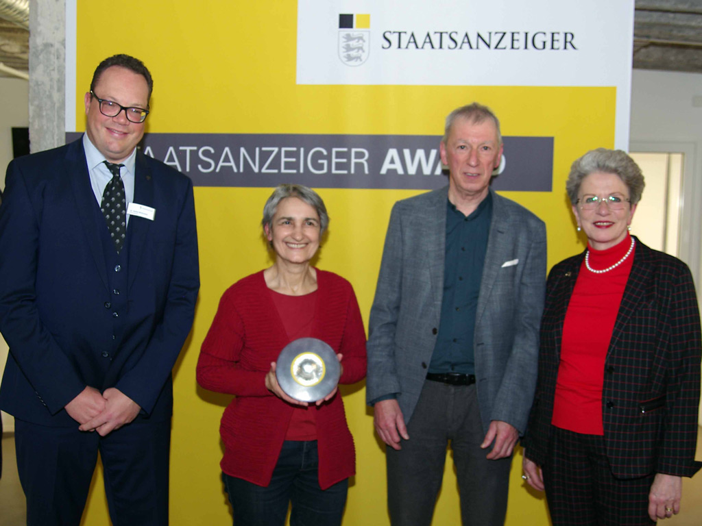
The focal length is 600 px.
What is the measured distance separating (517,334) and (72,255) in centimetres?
163

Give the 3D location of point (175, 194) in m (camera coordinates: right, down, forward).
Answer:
(-0.65, -0.26, 2.23)

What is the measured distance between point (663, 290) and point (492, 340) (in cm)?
60

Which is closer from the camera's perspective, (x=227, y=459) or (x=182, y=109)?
(x=227, y=459)

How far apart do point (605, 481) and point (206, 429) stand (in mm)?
2061

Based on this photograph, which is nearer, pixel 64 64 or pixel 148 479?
pixel 148 479

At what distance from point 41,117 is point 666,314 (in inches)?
124

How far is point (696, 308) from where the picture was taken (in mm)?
1996

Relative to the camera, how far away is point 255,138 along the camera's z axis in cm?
320

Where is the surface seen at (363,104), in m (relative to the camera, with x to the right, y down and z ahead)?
(0.07, -0.84, 3.16)

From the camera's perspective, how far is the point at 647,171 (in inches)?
307

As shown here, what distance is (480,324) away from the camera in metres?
2.21

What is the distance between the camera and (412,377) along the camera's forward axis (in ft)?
7.41

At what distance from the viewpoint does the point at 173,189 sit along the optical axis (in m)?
2.23

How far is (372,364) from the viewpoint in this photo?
90.9 inches

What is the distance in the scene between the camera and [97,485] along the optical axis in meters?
3.19

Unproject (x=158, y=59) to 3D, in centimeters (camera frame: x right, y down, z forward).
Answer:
(-103, -109, 319)

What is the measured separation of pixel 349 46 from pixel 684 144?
219 inches

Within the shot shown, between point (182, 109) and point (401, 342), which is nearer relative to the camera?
point (401, 342)

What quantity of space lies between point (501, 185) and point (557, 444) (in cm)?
147

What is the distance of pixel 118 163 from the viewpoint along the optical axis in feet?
7.05
